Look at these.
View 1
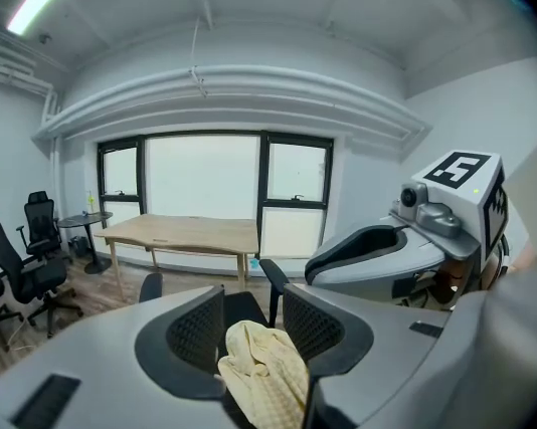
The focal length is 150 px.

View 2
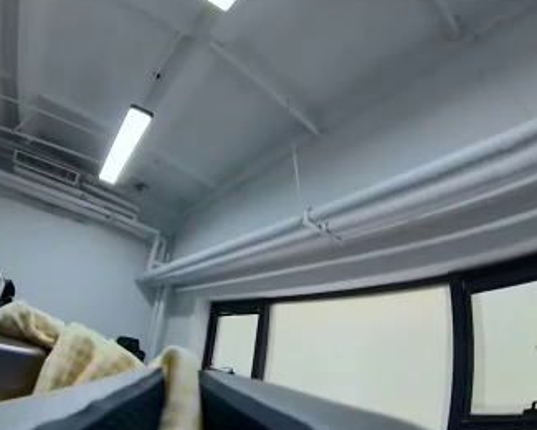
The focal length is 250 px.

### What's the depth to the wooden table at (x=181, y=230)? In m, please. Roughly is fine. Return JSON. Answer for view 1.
{"answer_m": 1.2}

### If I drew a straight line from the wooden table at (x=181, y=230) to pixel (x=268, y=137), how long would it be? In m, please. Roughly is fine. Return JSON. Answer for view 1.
{"answer_m": 1.6}

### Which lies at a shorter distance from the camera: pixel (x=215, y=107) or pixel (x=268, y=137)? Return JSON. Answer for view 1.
{"answer": "pixel (x=215, y=107)"}

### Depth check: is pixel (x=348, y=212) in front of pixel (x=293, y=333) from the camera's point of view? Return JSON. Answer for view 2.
{"answer": true}

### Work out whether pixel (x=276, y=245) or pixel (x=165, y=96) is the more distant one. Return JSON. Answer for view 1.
{"answer": "pixel (x=276, y=245)"}

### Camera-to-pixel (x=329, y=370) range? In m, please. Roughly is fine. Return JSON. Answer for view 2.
{"answer_m": 2.0}

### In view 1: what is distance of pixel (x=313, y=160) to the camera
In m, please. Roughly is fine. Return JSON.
{"answer_m": 2.1}

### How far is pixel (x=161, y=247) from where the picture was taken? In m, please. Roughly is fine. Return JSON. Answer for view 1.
{"answer_m": 0.9}

